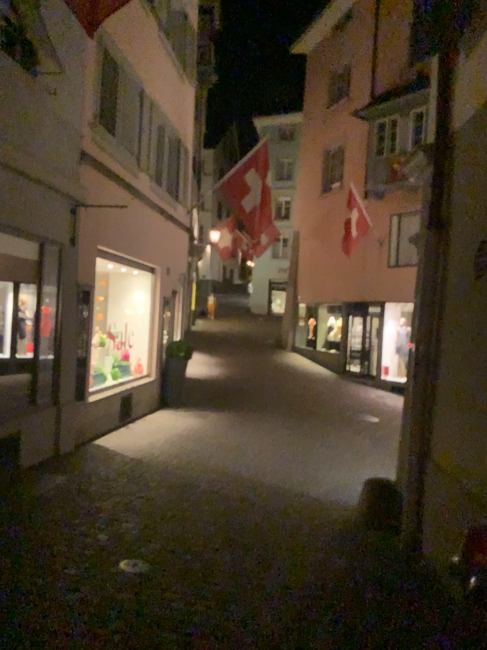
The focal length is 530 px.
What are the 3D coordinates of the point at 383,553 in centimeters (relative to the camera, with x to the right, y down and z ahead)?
(106, 178, 402)

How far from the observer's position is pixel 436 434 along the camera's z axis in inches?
157

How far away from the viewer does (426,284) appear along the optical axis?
442cm

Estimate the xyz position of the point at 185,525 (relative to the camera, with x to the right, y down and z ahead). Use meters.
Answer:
(-0.48, 1.73, 4.43)

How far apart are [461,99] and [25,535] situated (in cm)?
465

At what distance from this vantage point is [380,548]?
13.5 ft

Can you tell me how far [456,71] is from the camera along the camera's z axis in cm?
419

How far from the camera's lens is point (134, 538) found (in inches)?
158

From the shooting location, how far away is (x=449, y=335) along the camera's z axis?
4148mm

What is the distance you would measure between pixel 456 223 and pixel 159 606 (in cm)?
343

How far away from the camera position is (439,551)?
11.7ft

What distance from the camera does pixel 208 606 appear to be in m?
3.08

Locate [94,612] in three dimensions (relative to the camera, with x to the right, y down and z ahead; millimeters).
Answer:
(-809, 1599, 2893)

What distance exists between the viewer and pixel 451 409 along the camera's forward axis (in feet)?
13.0
